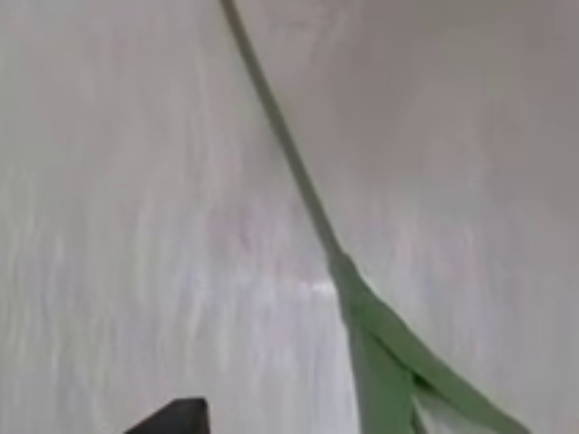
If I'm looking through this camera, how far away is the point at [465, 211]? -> Around 37.9 centimetres
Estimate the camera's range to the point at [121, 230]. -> Around 35.4 centimetres
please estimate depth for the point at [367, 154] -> Around 38.0 centimetres
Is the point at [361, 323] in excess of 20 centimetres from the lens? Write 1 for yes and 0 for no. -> 1
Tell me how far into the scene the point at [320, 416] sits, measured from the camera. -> Around 34.5 centimetres
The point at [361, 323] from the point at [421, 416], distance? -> Around 4.5 centimetres
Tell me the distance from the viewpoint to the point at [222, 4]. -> Around 38.9 centimetres
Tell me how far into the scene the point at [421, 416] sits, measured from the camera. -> Around 35.1 centimetres
